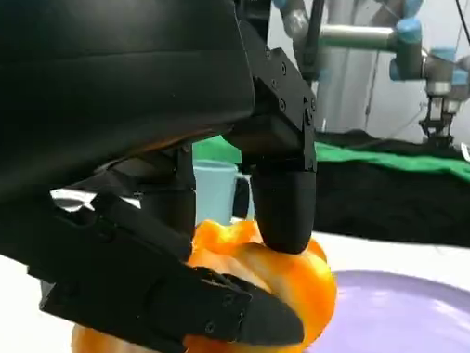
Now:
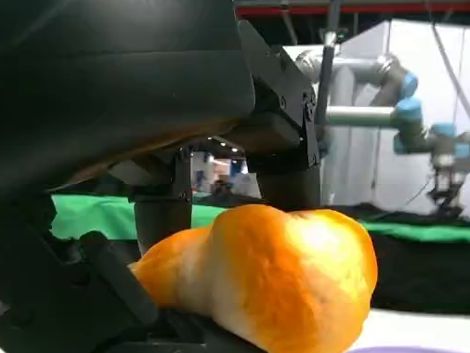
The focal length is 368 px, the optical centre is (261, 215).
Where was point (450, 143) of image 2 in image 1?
[447, 69]
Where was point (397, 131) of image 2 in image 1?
[394, 55]
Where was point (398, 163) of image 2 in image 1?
[394, 89]
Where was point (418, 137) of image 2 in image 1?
[415, 61]
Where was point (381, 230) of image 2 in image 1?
[367, 159]
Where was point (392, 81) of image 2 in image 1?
out of view
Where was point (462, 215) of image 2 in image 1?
[452, 144]
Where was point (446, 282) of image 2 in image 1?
[424, 212]
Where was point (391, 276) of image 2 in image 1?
[373, 204]
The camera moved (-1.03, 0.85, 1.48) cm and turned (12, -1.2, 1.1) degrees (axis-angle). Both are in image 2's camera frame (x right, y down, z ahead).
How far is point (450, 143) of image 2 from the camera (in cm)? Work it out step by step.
In image 1: (447, 69)
Lens distortion: small
With the camera's turn undone = (447, 69) rotated by (-12, 1.2, -1.1) degrees = (444, 148)
Disparity in x = 444 - 450 = -6 px, too small to triangulate
Depth ~ 113.5 cm
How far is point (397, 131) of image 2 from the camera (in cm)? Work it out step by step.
In image 1: (394, 55)
Lens distortion: small
With the camera's turn undone = (394, 55) rotated by (-12, 1.2, -1.1) degrees = (392, 137)
Disparity in y = 137 - 131 = 6 px, too small to triangulate
Depth ~ 120.0 cm
